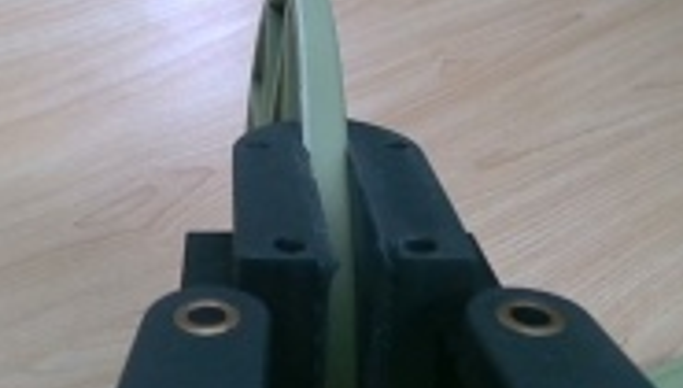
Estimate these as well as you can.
How much deeper does point 204,86 sit in the image than the plate near 311,72? Tell me briefly.
=> Around 9.6 in deeper.
Which is farther away in this picture, point 636,352 or point 452,341? Answer in a sentence.
=> That's point 636,352.
Which of point 592,386 and point 219,75 is at the front, depth-wise? Tell me briefly.
=> Point 592,386.
Estimate how far point 452,341 lies from the plate near 311,72 in the physical scene. Tell me briefly.
=> Approximately 2.1 in.
